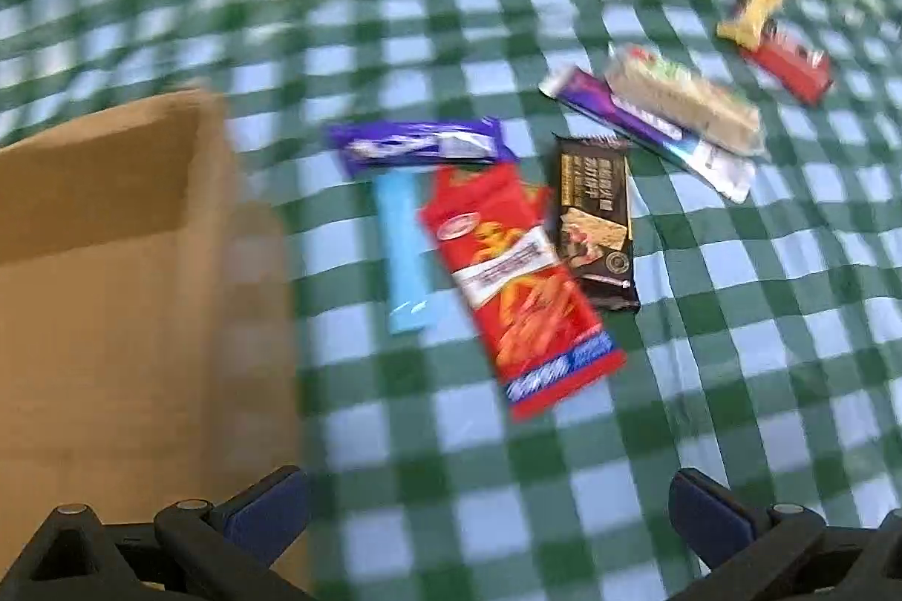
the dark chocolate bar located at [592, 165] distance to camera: 33.0 cm
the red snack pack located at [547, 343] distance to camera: 29.4 cm
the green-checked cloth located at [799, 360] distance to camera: 30.4 cm
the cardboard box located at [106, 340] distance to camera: 26.3 cm
